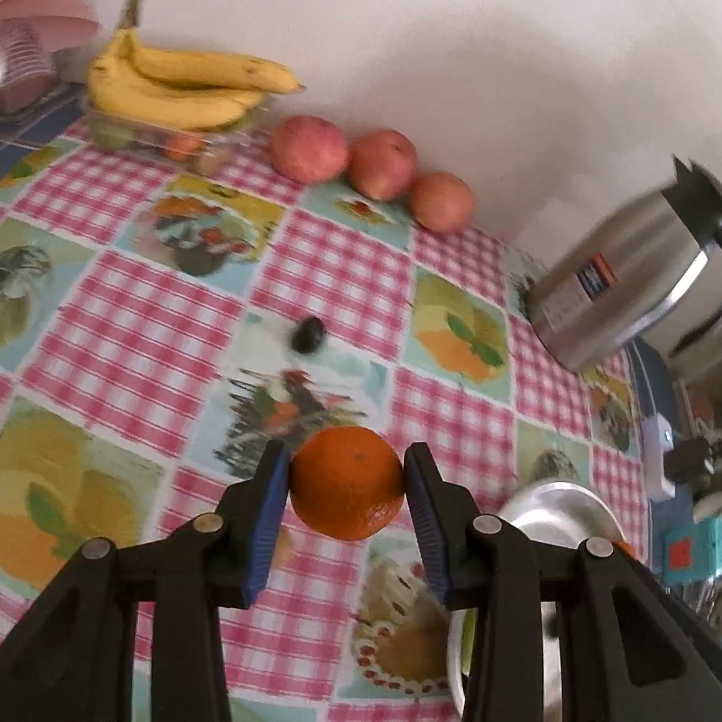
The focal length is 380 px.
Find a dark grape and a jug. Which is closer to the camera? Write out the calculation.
Dark grape: at (308, 336), depth: about 25.9 cm
Jug: at (642, 279), depth: about 28.9 cm
Comparison: 25.9 < 28.9
Closer: dark grape
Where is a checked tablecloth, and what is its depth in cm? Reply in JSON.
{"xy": [130, 317], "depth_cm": 23.4}
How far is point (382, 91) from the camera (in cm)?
34.6
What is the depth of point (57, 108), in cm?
30.5
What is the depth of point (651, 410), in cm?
42.7
